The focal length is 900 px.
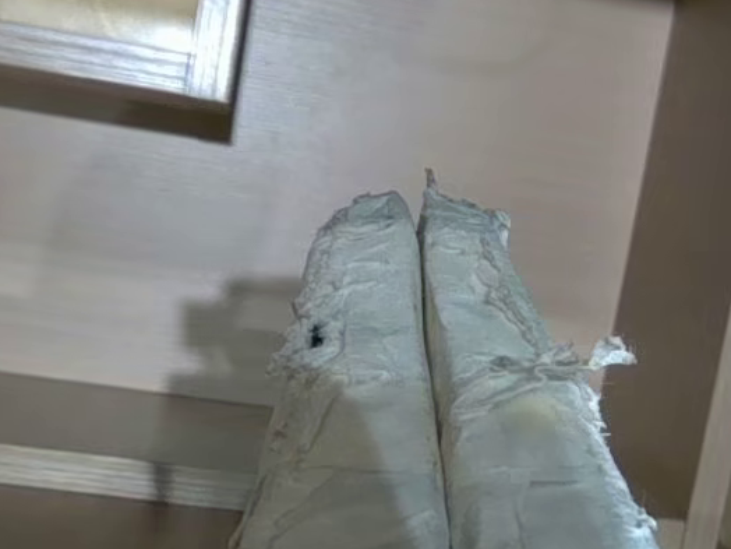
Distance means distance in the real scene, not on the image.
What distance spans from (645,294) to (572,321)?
0.05m

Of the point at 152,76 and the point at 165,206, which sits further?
the point at 165,206

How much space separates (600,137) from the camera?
544 mm

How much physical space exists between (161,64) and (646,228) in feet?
1.00

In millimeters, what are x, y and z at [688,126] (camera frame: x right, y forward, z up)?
(179, 506, 82)

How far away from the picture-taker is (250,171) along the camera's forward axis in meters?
0.51

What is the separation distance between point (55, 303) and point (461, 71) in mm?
269

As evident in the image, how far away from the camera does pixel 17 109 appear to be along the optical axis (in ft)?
1.60

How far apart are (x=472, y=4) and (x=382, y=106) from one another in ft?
0.26

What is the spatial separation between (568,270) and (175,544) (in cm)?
29.4

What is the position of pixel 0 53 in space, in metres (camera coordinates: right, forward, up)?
(-0.153, 0.371, 0.092)

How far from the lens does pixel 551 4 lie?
1.740ft

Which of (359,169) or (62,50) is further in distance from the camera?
(359,169)

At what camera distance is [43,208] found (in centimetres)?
49.6

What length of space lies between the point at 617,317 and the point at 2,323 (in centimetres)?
36.5

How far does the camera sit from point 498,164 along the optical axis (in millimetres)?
536

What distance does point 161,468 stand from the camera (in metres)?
0.41

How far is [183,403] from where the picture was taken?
1.674 ft

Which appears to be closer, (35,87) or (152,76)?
(152,76)

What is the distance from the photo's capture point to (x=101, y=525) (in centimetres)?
37.7

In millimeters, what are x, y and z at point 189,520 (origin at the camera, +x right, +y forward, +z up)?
(-79, 398, -110)
